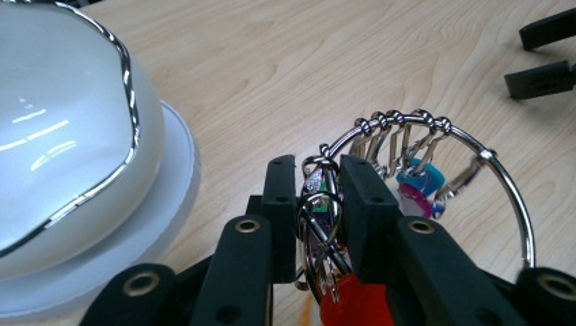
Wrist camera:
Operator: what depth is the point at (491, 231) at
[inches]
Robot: About 7.3 inches.
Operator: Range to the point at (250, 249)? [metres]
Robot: Roughly 0.062 metres from the viewpoint.
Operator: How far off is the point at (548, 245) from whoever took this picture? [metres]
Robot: Roughly 0.181 metres.
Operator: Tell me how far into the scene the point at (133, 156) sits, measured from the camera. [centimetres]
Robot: The depth is 13.4 centimetres.
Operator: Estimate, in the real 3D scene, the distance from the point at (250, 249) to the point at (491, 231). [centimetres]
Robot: Looks like 18.7 centimetres.
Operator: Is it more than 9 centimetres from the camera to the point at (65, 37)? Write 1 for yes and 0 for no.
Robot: 1
